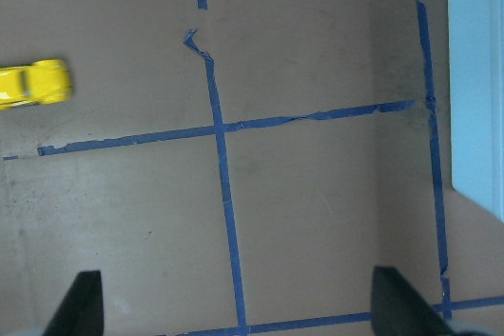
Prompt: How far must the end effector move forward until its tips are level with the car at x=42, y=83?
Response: 34.0 cm or so.

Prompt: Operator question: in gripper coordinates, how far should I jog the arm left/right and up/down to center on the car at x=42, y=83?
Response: Move 19.1 cm to the left and 6.7 cm up.

